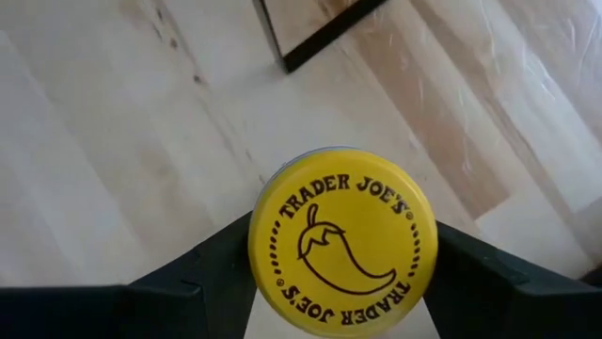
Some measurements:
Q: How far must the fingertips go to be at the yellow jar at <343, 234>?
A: Approximately 3.5 cm
